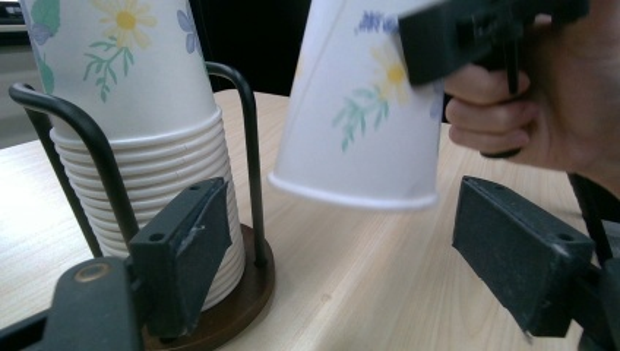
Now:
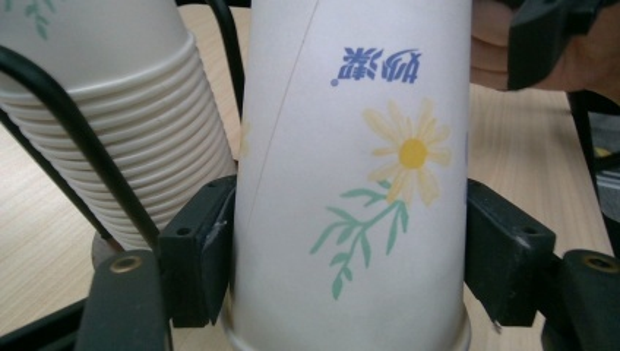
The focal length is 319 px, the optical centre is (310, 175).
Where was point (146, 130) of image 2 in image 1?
[164, 181]
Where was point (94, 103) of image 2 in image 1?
[126, 153]
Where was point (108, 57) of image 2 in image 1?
[147, 119]
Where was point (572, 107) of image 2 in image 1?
[582, 210]
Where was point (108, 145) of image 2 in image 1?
[130, 189]
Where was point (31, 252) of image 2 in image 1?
[37, 287]
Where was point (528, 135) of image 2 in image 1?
hidden
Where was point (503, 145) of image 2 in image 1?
hidden
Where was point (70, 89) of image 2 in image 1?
[112, 140]
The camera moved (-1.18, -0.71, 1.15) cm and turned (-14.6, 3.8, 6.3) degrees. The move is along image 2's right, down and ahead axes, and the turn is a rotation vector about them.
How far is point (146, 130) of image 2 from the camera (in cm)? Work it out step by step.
Match in image 1: (164, 181)
Lens distortion: small
Without the rotation = (164, 181) rotated by (14.6, -3.8, -6.3) degrees = (131, 116)
Parallax in x = 131 - 146 = -15 px
Pixels from centre = 131 - 310 = -179 px
Depth = (focal length * move right - pixels from centre * move ahead) / parallax = (319 * (-1.18) - (-179) * 1.15) / (-15) = (-376.42 - (-205.85)) / (-15) = -170.57 / (-15) = 11.4 cm
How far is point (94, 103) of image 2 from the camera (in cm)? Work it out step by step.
Match in image 1: (126, 153)
Lens distortion: small
Without the rotation = (126, 153) rotated by (14.6, -3.8, -6.3) degrees = (81, 89)
Parallax in y = 89 - 103 = -14 px
Pixels from centre = 89 - 175 = -86 px
Depth = (focal length * move down - pixels from centre * move ahead) / parallax = (319 * (-0.71) - (-86) * 1.15) / (-14) = (-226.49 - (-98.9)) / (-14) = -127.59 / (-14) = 9.1 cm
